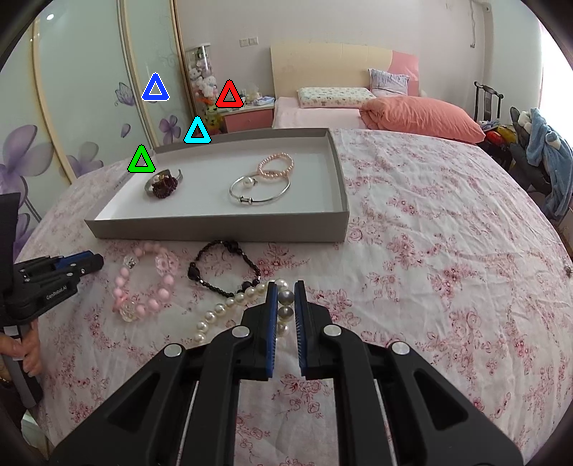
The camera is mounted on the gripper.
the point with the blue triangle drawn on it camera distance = 1.24 meters.
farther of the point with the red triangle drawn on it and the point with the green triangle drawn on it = The point with the red triangle drawn on it.
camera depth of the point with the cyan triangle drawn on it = 2.08 meters.
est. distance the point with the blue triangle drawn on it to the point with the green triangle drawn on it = 1.58 meters.
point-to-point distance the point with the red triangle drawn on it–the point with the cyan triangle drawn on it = 0.52 meters.
